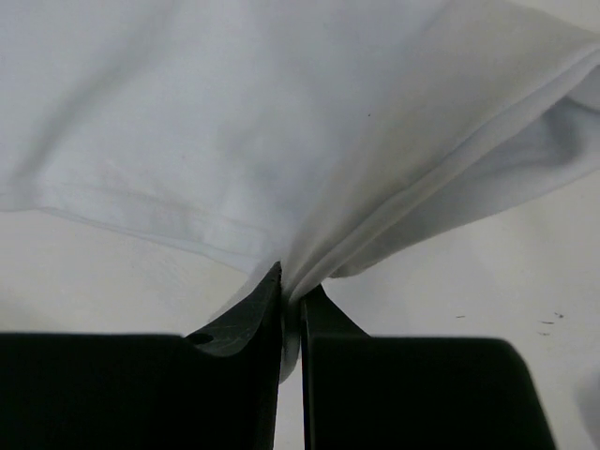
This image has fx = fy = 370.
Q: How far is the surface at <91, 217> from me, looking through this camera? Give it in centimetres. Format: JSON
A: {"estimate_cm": 24.2}
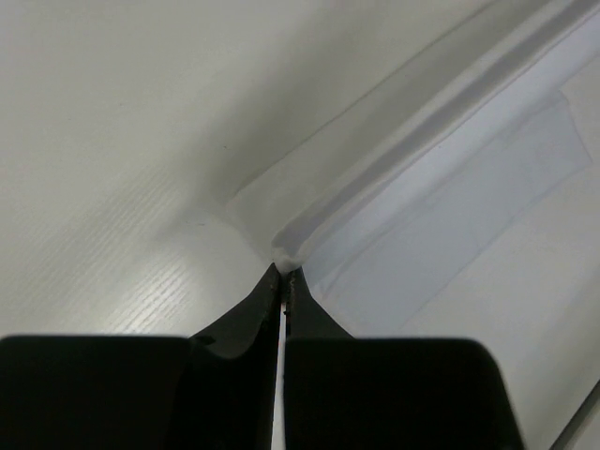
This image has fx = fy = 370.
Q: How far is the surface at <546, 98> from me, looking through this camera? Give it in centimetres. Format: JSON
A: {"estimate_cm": 35.0}
